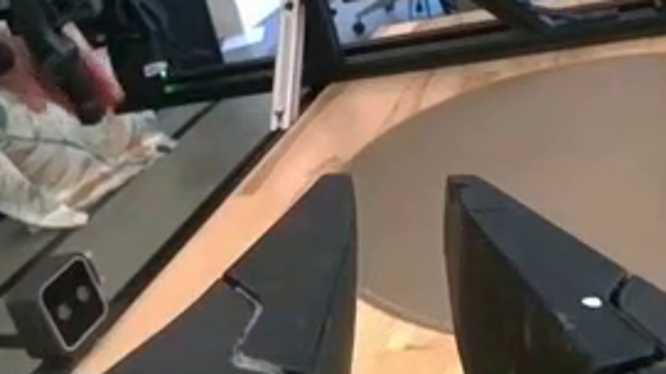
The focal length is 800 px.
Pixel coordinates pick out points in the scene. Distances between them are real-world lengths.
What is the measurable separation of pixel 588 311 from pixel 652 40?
0.70m

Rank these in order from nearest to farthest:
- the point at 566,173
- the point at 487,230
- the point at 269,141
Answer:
the point at 487,230
the point at 566,173
the point at 269,141

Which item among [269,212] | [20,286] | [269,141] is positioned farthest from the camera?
[269,141]

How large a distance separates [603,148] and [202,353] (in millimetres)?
517

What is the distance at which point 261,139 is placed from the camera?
0.75 m

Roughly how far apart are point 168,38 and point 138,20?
5.7 centimetres

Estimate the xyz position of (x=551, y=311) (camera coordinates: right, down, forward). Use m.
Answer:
(0.019, 0.011, 0.072)

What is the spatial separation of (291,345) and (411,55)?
0.75 meters

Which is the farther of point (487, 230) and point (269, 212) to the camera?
point (269, 212)

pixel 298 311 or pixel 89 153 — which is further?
pixel 89 153

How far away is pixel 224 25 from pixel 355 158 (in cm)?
305.9

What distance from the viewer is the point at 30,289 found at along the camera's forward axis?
46.1 centimetres

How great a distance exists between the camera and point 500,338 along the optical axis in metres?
0.09

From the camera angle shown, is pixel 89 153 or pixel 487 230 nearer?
pixel 487 230

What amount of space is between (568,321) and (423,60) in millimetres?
743

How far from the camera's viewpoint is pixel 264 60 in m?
0.88

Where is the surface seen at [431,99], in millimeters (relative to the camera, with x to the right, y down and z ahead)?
(89, -80, 721)

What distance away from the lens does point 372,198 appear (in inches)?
22.52

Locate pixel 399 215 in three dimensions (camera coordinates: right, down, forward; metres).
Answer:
(0.044, 0.017, 0.534)

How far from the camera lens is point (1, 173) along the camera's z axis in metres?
3.03

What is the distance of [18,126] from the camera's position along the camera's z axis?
311.1 centimetres

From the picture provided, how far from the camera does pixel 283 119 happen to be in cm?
75.7

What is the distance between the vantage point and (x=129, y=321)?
0.51 meters
